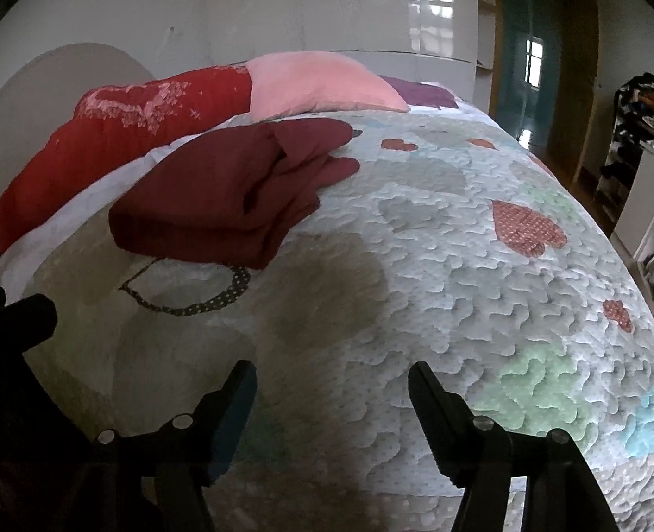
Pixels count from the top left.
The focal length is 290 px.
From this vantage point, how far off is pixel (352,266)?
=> 20.9 centimeters
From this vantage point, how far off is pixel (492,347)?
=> 14.9 centimeters
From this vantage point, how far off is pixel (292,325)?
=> 17.4 centimeters
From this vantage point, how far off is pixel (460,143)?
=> 42.8 centimeters
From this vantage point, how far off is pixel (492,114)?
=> 218.1 centimeters
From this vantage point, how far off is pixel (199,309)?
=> 18.7 centimeters
